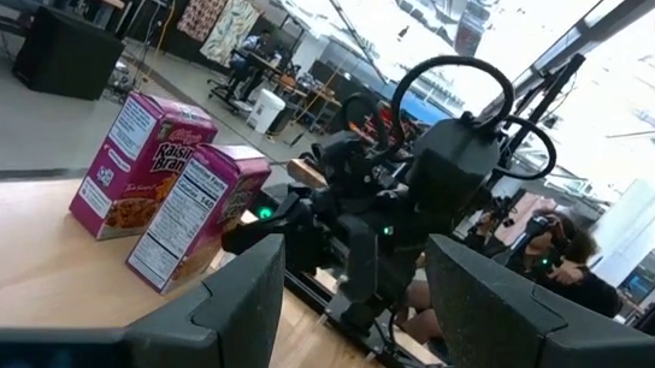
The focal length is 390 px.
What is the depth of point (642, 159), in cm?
417.3
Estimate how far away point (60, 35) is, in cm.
277.3
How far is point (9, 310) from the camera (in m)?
0.23
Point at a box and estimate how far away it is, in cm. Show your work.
Position in the image: (160, 126)
Endpoints: (86, 228), (181, 104)
Size in the image = √((181 - 86)² + (228 - 104)²) = 156 px
Physical size ≈ 13.1 cm
Depth = focal length · physical size / size in the image = 390 · 13.1 / 156 = 32.8 cm
